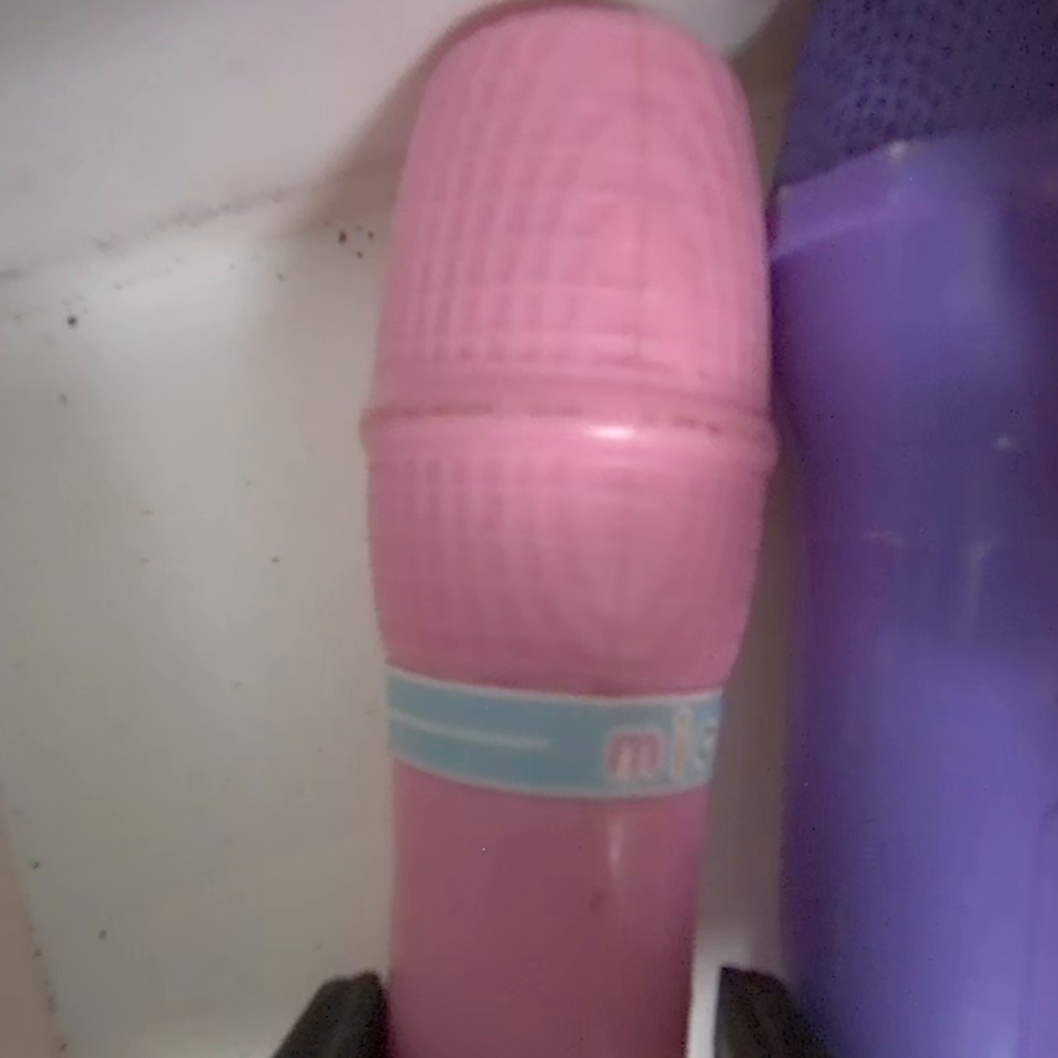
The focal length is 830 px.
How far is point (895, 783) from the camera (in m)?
0.079
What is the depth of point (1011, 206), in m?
0.070
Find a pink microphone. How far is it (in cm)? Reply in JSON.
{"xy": [564, 451], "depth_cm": 7.1}
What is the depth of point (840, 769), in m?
0.083
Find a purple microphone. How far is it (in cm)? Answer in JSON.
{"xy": [964, 577], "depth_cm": 7.6}
